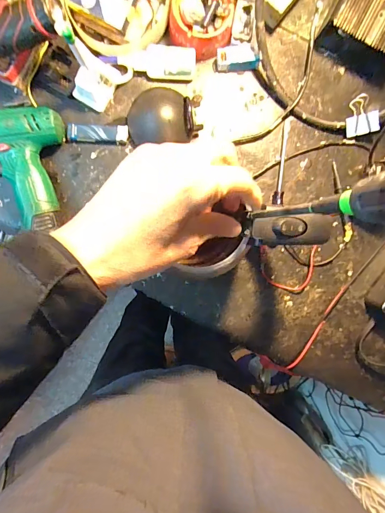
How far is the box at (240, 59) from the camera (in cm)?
47.0
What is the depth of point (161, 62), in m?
0.443
